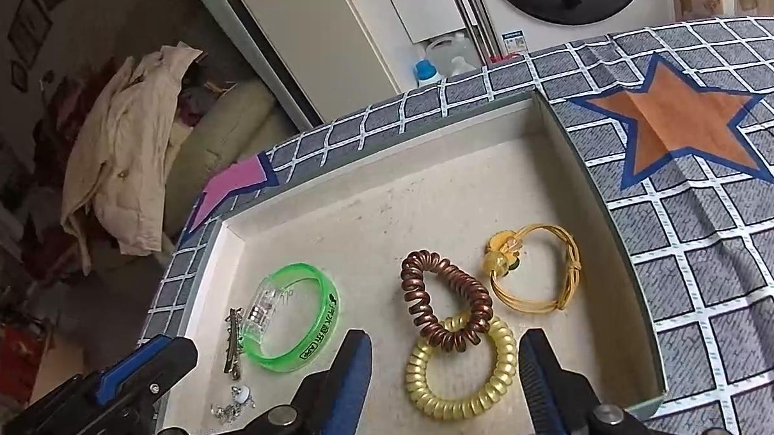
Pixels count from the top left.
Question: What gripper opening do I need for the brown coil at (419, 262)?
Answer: about 5.0 cm

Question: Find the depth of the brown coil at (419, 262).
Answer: about 20.3 cm

